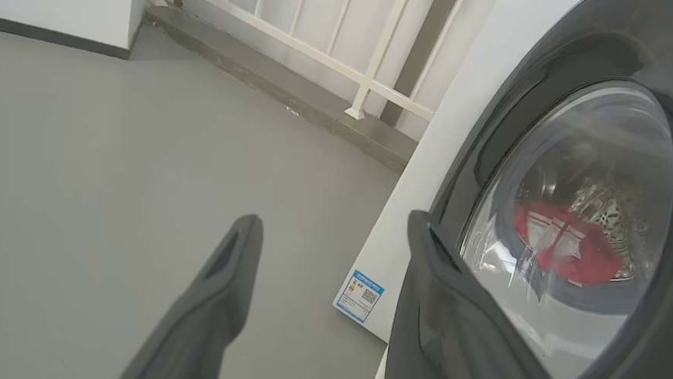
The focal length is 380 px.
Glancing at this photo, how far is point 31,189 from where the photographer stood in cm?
68.2

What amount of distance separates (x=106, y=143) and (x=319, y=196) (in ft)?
1.738

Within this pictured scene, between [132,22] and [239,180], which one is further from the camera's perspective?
[132,22]

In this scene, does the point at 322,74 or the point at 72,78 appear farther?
the point at 322,74

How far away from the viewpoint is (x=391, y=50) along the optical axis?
48.01 inches

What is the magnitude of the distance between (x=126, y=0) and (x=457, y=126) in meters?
1.158

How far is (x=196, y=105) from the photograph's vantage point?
1142mm

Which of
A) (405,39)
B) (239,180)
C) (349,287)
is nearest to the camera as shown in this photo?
(349,287)

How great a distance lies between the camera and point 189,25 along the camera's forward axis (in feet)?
4.650

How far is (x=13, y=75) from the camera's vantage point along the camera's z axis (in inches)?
36.23

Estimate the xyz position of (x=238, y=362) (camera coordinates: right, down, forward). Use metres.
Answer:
(-0.149, 0.264, 0.593)

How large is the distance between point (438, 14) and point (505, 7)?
0.769 m

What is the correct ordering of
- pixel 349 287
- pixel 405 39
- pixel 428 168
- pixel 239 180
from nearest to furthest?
1. pixel 428 168
2. pixel 349 287
3. pixel 239 180
4. pixel 405 39

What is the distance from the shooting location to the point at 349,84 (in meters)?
1.356

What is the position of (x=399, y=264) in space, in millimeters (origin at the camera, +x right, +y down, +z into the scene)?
(105, 123, 623)

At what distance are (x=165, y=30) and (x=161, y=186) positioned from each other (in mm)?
906

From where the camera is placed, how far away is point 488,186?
0.506 m

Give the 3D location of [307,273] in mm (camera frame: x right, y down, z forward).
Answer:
(-59, 174, 796)

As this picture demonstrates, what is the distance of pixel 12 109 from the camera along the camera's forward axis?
0.826 m

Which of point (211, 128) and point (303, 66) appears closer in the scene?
point (211, 128)

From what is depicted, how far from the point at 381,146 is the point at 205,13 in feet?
3.021

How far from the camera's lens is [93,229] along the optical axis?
67.3 cm

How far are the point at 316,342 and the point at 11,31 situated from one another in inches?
50.08
